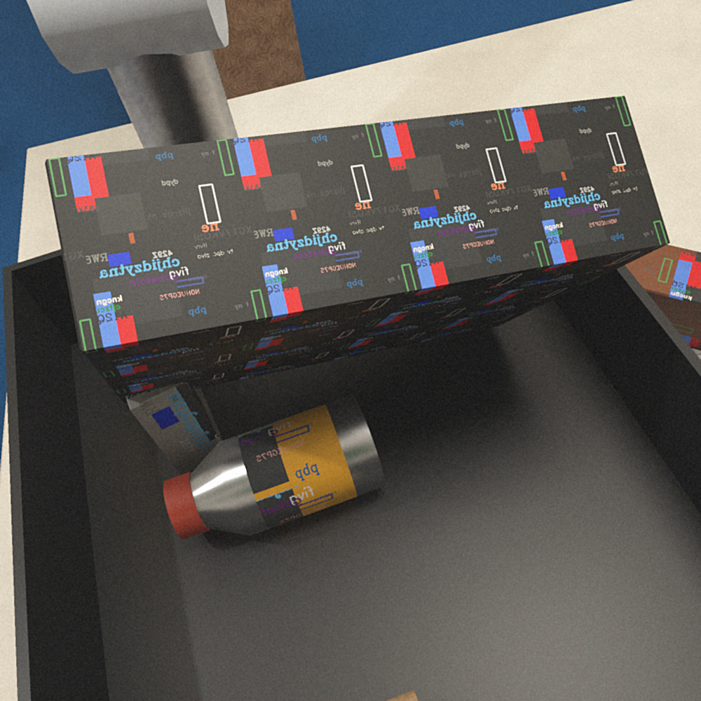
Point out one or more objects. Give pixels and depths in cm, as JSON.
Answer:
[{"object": "bottle", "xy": [277, 473], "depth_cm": 31.2}]

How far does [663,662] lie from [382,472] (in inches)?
5.72

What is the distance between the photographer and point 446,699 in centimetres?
29.3

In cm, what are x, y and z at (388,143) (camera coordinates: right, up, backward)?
(1.3, 7.2, -23.4)

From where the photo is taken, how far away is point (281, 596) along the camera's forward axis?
32.6 centimetres

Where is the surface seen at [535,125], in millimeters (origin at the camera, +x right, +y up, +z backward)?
(69, 83, -250)

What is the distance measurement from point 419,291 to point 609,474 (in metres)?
0.175

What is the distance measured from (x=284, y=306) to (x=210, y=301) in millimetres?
23

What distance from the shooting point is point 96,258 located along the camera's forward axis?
0.204 metres

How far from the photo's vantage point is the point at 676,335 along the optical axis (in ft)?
0.980

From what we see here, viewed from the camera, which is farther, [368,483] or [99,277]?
[368,483]

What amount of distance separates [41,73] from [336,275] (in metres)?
2.560

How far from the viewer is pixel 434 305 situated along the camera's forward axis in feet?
0.874

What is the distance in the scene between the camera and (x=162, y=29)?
32.8 centimetres

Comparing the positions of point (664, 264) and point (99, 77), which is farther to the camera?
point (99, 77)

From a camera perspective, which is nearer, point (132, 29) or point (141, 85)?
point (132, 29)

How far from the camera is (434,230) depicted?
232 mm

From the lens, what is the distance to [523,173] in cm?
24.5
